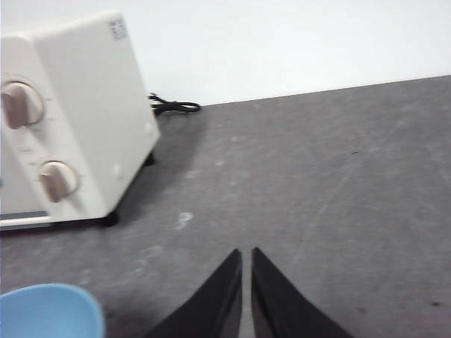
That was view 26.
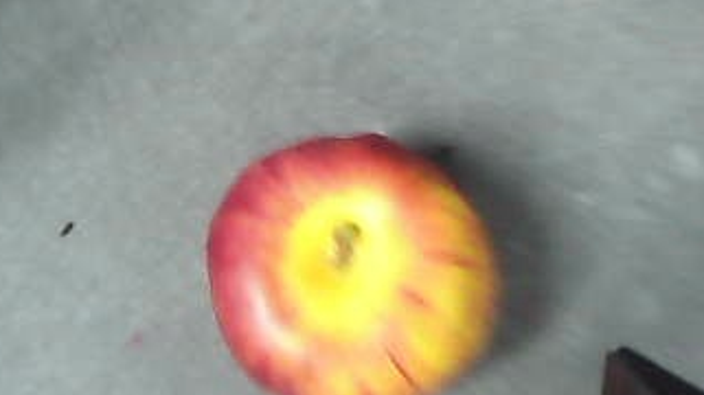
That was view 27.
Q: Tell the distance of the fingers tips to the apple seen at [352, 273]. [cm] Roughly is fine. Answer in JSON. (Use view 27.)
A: {"value_cm": 11}
